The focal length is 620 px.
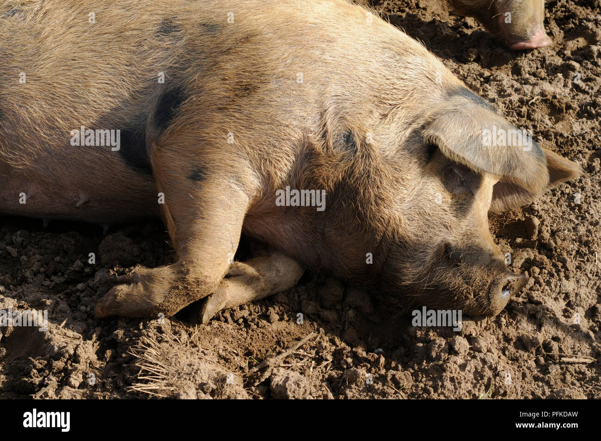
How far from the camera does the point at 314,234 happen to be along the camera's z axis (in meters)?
4.09

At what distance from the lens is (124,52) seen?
4.14 m

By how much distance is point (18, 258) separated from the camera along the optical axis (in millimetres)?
4266

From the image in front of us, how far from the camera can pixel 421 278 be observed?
394 centimetres

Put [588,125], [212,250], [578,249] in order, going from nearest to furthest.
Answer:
[212,250] → [578,249] → [588,125]

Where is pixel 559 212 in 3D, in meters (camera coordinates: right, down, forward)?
(2.08, -0.07, 4.98)

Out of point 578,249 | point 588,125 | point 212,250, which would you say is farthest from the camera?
point 588,125

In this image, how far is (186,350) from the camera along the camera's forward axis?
361 cm

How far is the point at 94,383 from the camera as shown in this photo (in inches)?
134

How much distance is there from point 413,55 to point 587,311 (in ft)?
7.24

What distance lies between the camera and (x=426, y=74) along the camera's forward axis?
4.15 meters

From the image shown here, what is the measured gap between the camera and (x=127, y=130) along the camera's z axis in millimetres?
4016

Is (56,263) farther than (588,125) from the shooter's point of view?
No

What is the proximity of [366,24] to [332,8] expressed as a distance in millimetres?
264

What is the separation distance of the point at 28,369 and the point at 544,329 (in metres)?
3.28

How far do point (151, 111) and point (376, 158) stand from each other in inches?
58.2

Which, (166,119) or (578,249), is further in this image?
(578,249)

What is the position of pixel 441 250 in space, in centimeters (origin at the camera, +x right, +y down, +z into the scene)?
(90, 19, 392)

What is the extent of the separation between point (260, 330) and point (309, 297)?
0.46m

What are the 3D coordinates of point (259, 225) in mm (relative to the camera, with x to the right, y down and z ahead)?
(-275, 31, 4156)

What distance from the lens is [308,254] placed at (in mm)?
4219

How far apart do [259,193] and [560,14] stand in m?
4.70

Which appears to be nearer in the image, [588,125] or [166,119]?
[166,119]
